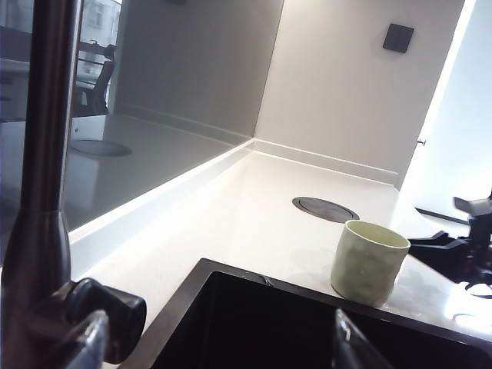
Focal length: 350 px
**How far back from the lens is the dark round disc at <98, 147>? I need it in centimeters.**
42

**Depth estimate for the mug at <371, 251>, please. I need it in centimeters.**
45

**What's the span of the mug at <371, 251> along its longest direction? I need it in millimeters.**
117

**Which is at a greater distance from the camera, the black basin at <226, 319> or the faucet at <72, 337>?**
black basin

